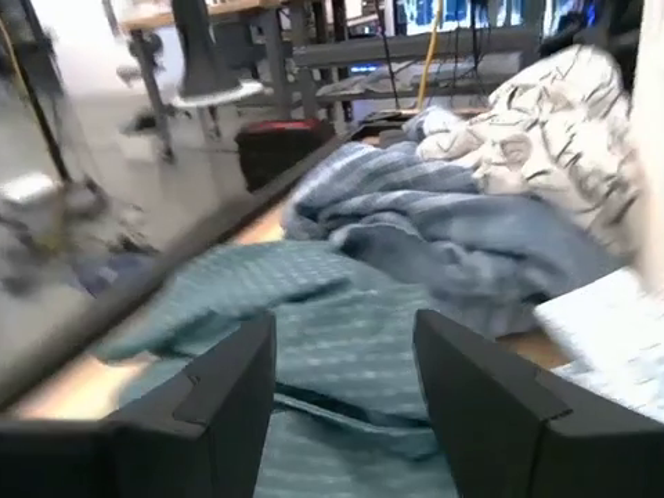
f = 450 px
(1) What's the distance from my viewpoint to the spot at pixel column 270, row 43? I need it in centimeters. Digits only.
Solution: 266.7
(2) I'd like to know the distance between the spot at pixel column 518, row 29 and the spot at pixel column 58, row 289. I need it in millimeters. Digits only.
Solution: 2594
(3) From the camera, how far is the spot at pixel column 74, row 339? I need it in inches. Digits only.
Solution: 13.5
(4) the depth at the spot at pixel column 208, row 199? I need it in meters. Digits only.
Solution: 2.728
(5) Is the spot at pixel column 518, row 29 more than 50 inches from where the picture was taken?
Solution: Yes.
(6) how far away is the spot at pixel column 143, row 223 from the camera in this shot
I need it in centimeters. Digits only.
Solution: 252.9
